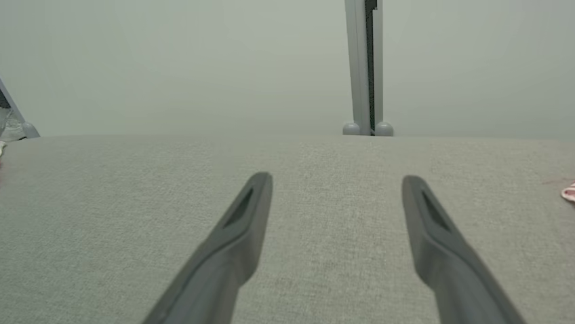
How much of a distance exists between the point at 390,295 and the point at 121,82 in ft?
2.815

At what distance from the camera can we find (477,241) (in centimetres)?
22.6

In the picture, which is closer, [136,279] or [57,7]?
[136,279]

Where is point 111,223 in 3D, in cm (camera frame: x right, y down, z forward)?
(-15.9, 5.6, 32.8)

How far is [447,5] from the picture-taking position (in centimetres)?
53.0

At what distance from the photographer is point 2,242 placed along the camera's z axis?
337 mm

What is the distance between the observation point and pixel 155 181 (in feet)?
1.268

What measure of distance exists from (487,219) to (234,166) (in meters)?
0.264

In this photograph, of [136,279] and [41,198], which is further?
[41,198]

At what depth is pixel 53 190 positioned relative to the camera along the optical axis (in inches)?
16.04

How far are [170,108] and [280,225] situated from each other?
0.667m

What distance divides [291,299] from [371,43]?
1.769 ft

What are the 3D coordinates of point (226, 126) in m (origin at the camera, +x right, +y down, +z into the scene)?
(-0.142, -0.086, 0.828)

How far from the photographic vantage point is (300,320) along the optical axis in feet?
0.670

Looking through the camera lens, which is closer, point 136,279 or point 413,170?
point 136,279

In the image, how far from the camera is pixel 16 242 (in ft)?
1.088

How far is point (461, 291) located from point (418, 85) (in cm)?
62.2

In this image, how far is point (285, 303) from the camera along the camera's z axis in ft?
0.708

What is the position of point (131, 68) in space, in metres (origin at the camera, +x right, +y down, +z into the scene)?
(-0.359, -0.217, 0.835)

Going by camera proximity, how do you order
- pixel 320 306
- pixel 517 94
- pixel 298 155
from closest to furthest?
pixel 320 306 → pixel 298 155 → pixel 517 94

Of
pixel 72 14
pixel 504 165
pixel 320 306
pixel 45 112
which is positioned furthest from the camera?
pixel 45 112

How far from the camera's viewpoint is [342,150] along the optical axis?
1.260 ft

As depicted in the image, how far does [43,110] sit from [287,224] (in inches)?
40.45
